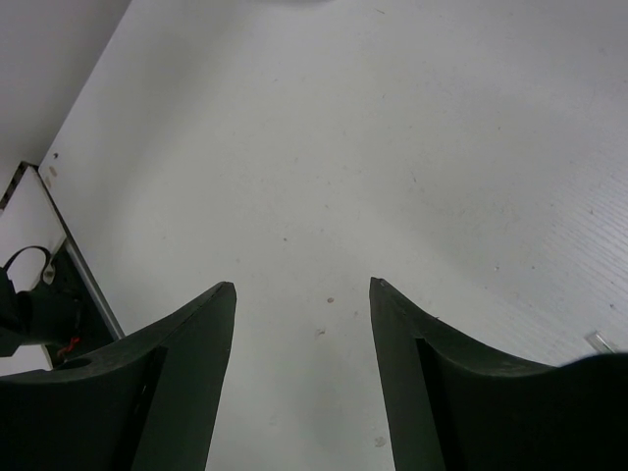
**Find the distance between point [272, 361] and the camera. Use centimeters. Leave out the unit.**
33.0

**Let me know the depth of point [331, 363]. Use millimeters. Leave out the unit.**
302

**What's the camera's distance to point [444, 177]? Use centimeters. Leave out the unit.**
28.2

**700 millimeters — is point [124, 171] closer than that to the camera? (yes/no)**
Yes

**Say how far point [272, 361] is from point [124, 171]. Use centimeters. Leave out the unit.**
32.2

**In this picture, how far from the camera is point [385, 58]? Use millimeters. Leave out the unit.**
323

